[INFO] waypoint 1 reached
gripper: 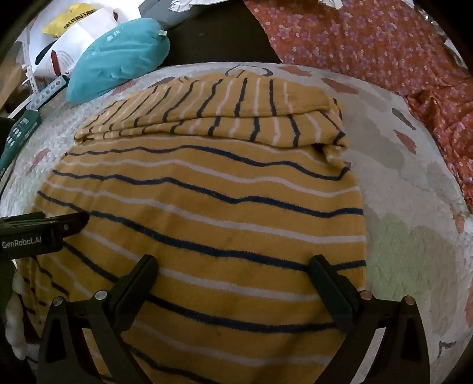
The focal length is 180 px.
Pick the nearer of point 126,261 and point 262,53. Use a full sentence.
Of point 126,261 and point 262,53, the one in front from the camera's view is point 126,261.
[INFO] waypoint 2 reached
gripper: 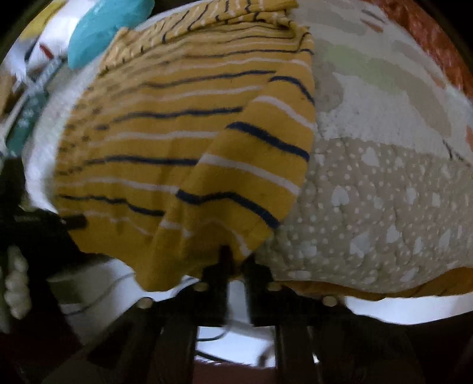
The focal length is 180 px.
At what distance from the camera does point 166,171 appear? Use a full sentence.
From the look of it, point 166,171 is 12.7cm from the camera.
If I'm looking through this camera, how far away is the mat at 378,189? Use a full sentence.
From the viewpoint of this photo, the mat at 378,189 is 9.8cm away.
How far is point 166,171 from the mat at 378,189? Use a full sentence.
The real-world distance between point 166,171 and the mat at 378,189 is approximately 15.4cm.
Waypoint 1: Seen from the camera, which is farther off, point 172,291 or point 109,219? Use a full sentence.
Ranking point 172,291 and point 109,219 by depth, the farther comes out as point 109,219.
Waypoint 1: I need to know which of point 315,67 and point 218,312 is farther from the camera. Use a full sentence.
Given point 315,67 and point 218,312, the farther one from the lens is point 315,67.
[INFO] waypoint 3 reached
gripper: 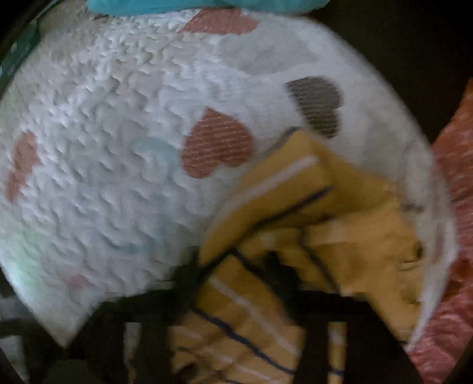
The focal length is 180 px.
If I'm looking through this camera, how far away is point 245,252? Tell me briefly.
The distance between the lens and point 245,252 is 10.1cm.
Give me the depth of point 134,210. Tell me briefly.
Point 134,210 has a depth from the camera of 12.3cm.
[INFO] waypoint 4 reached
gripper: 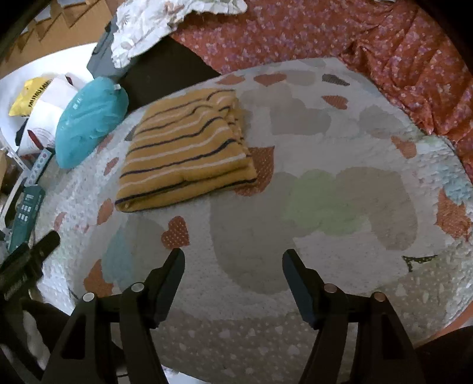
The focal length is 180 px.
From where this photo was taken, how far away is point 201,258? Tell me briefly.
From the lens, point 201,258 is about 19.2cm away.
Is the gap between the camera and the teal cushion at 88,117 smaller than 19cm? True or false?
false
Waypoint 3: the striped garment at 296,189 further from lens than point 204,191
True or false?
false
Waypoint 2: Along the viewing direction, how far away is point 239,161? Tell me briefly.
The estimated depth of point 239,161 from the camera is 10.3cm.
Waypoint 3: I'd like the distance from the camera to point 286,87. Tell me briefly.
The camera is separated from point 286,87 by 14.2cm.
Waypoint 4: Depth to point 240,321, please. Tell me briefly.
From the lens, point 240,321 is about 14.6cm away.
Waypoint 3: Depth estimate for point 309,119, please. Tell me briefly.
The depth of point 309,119 is 14.3cm.
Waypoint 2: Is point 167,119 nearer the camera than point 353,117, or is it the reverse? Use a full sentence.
Of point 167,119 and point 353,117, the camera is closer to point 353,117.
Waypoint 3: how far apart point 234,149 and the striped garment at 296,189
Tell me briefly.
Point 234,149 and the striped garment at 296,189 are 6.0cm apart.
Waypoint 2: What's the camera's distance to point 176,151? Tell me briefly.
The camera sees point 176,151 at a depth of 12.5cm.
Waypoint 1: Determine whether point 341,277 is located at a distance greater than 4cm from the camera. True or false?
true
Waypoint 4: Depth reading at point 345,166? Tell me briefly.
Point 345,166 is at a depth of 20.9cm.
